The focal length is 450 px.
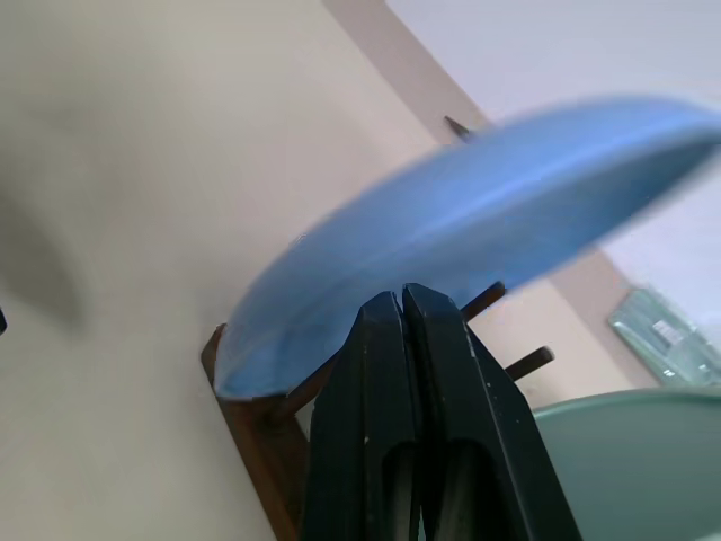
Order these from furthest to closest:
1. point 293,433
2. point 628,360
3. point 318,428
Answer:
point 628,360
point 293,433
point 318,428

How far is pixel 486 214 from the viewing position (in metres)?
0.08

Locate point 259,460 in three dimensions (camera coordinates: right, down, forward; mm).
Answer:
(-42, 84, 196)

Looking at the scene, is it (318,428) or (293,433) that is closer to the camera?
(318,428)

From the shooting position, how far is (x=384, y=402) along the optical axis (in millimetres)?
62

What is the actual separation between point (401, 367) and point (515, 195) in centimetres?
3.5

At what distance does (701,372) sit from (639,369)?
0.398ft

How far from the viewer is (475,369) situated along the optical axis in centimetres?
6.7

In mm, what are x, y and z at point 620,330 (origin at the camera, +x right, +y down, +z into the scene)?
(291, 66, 483)

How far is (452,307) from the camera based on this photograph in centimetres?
7.7

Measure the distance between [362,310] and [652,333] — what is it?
0.56m

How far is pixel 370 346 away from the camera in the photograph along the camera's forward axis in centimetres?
7.1

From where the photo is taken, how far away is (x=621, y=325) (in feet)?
1.59

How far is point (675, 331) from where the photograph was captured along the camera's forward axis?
543mm

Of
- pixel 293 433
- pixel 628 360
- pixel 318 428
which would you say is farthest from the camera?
pixel 628 360

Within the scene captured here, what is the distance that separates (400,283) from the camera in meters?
0.09

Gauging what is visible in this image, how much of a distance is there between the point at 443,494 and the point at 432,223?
0.138 ft

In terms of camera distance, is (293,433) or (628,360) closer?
(293,433)

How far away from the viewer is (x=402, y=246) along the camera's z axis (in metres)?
0.08

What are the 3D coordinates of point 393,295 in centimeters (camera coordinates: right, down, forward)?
(0.7, 0.5, 8.0)

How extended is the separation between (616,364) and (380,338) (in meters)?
0.46
